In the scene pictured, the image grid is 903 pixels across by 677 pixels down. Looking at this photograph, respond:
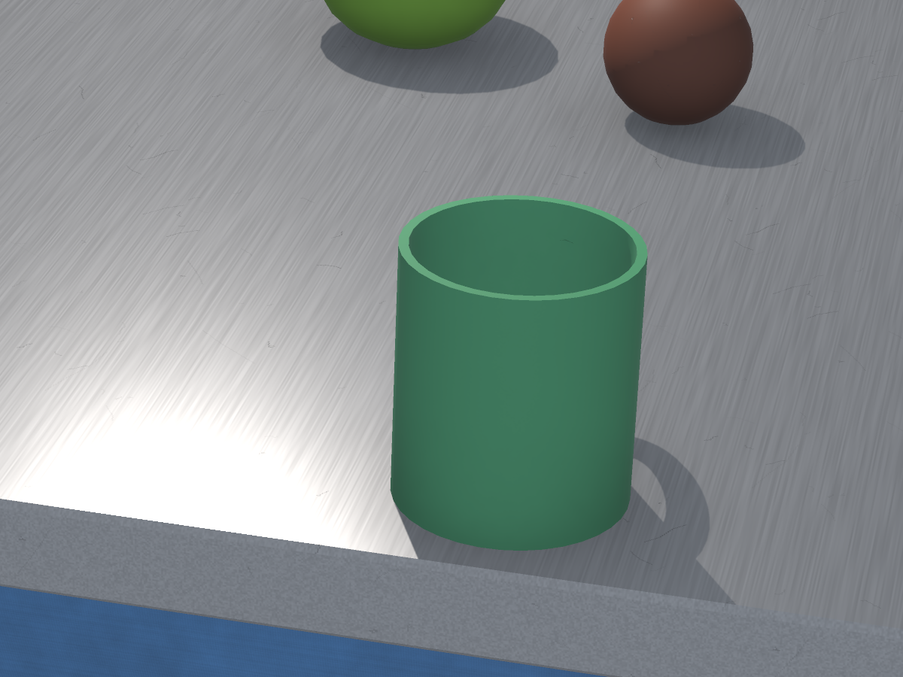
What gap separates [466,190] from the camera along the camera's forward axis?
1.133 m

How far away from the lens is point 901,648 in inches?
34.43

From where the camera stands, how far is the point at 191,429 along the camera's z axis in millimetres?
963

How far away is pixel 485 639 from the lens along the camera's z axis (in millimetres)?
903

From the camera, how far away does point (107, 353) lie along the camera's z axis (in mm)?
1007

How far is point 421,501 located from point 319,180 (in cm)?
25.2

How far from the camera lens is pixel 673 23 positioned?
1.160 m

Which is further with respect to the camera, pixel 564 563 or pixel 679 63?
pixel 679 63

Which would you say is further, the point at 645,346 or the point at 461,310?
the point at 645,346

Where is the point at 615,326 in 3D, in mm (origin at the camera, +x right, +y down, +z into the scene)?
(46, -3, 885)

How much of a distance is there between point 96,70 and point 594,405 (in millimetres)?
397

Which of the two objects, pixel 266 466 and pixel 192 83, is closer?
pixel 266 466

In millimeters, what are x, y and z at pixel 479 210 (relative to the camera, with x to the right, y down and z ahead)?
(8, -38, 929)

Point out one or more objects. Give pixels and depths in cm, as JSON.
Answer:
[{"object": "ball", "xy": [678, 57], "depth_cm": 116.0}]

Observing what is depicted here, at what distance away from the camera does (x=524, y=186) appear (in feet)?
3.736

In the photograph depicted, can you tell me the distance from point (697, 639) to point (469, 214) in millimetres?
143

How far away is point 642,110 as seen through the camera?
118.0 cm

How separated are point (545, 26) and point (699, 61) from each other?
0.451 ft
